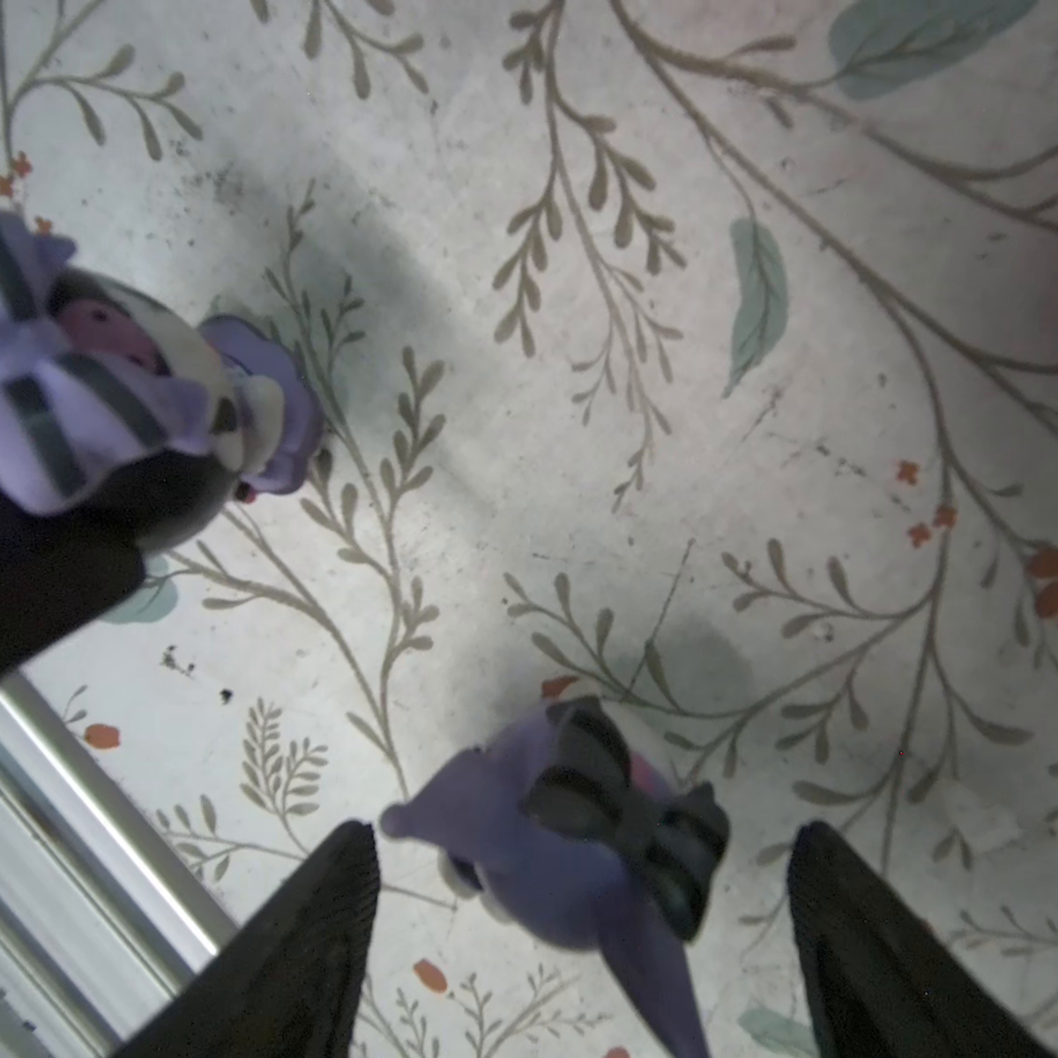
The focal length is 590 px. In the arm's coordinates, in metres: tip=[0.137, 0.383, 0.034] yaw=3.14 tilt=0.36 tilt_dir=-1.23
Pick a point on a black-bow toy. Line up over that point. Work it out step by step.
Black-bow toy: pixel (574, 889)
Spot straight below the gripper: (577, 854)
Error right in the image ≈ 0.001 m
Error up in the image ≈ 0.004 m
Image right, in the arm's axes = (cos(yaw), sin(yaw)) = (cos(3.14), sin(3.14)) = (-1.000, 0.002)
Image up, in the arm's axes = (-sin(yaw), cos(yaw)) = (-0.002, -1.000)
Move = error right × image right + error up × image up = 0.001 × (-1.000, 0.002) + 0.004 × (-0.002, -1.000) = (-0.001, -0.004) m
Target = tip + move = (0.137, 0.383) + (-0.001, -0.004) = (0.136, 0.379) m
Length of the move = √((-0.001)² + (-0.004)²) = 0.004 m
Lined up already (within 0.02 m)? 0.004 < 0.02, so yes
